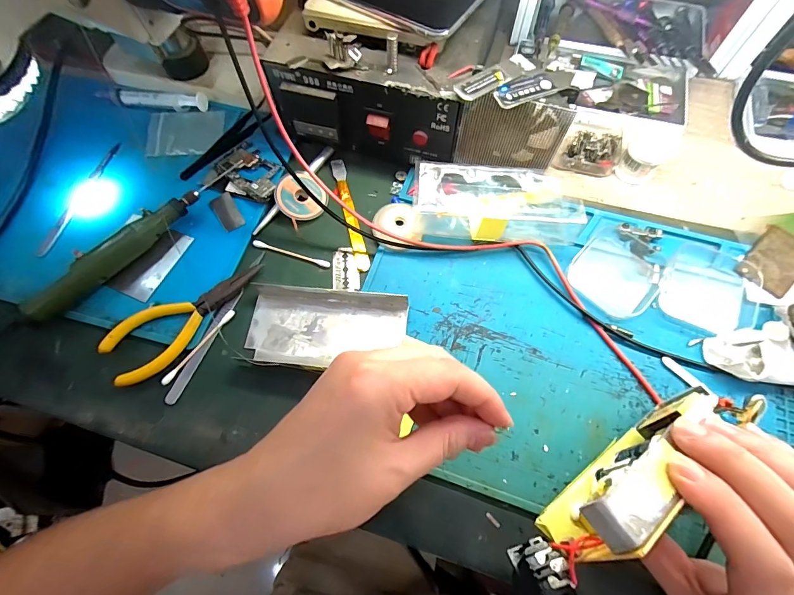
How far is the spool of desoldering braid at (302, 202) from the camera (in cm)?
33.1
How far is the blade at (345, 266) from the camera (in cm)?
31.4
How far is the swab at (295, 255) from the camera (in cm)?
31.8
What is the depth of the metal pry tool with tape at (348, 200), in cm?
33.4
